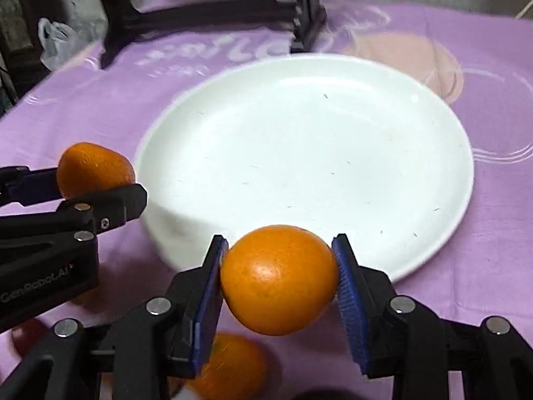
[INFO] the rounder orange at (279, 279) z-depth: 8.6 cm
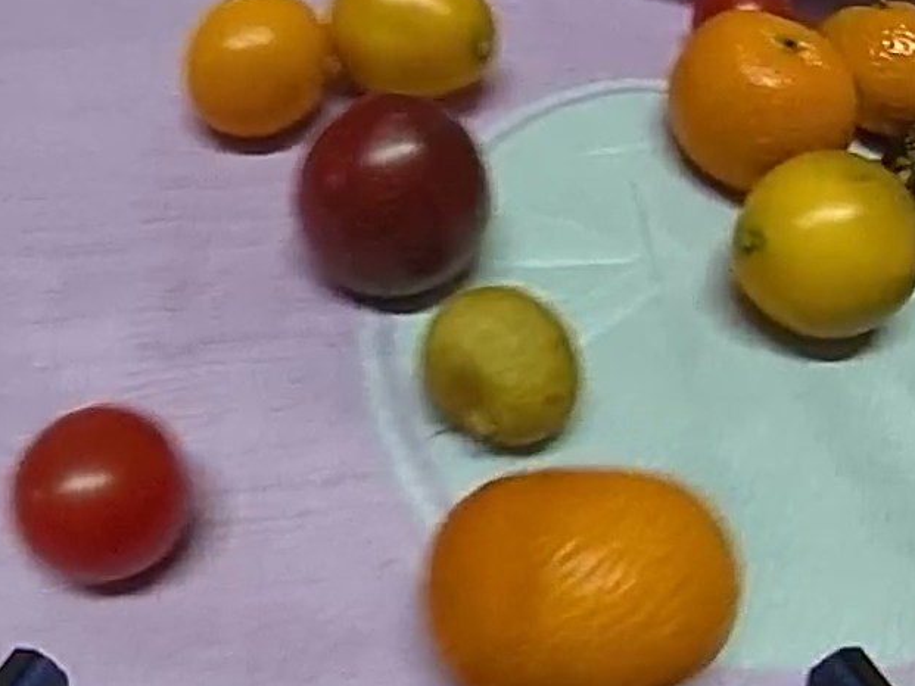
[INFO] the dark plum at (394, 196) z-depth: 16.0 cm
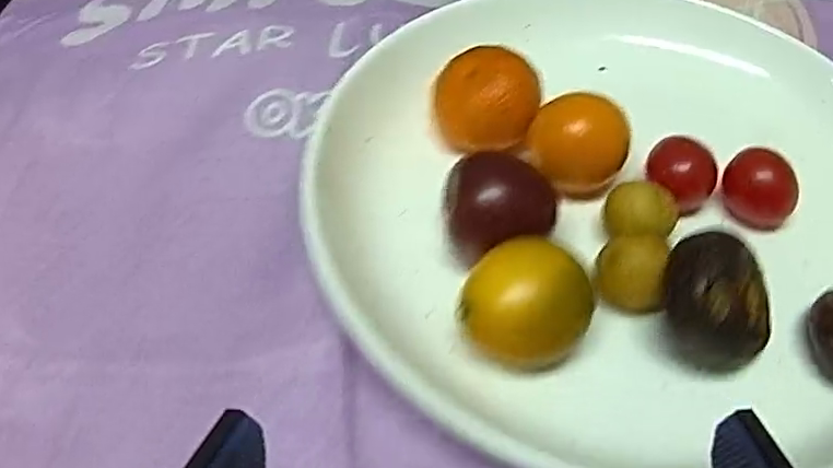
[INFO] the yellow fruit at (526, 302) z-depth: 18.5 cm
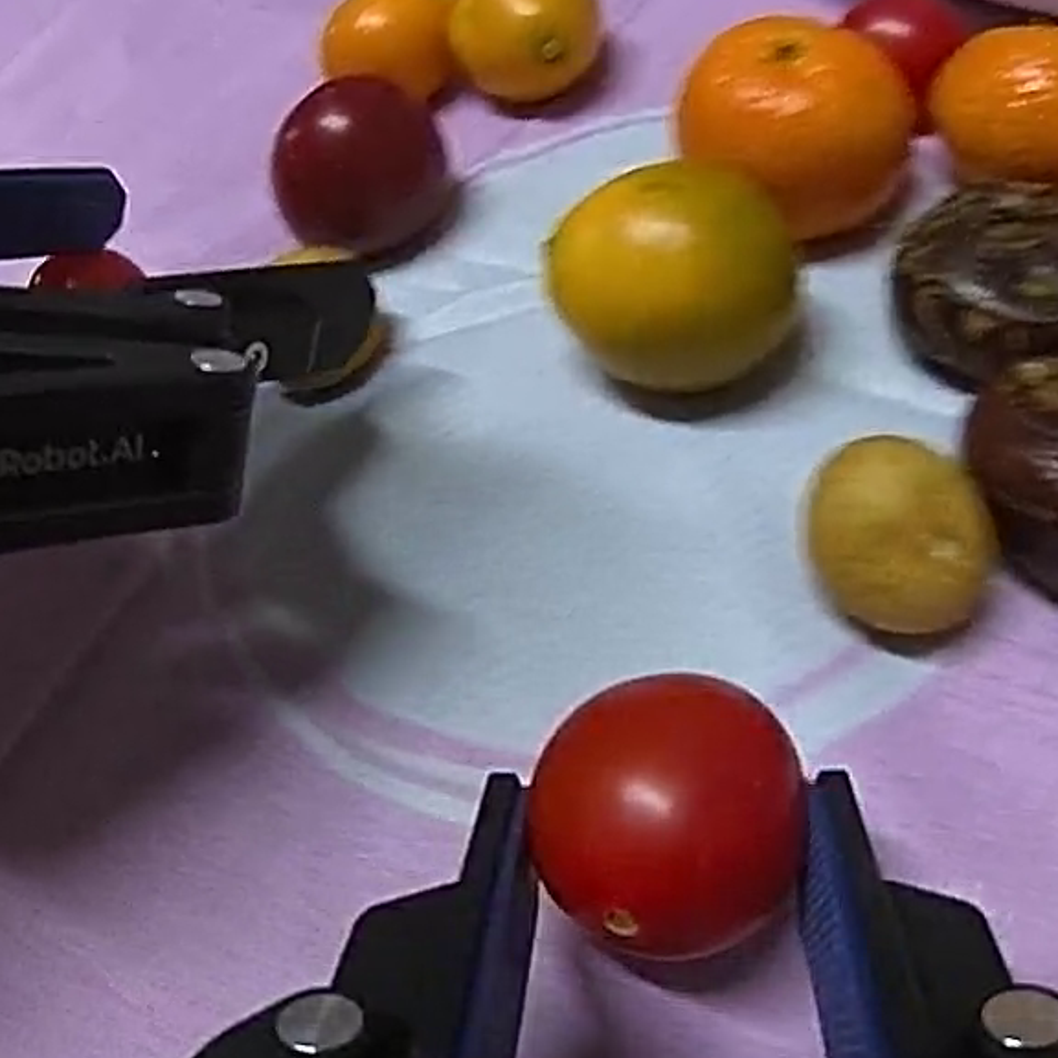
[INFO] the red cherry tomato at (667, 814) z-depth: 10.2 cm
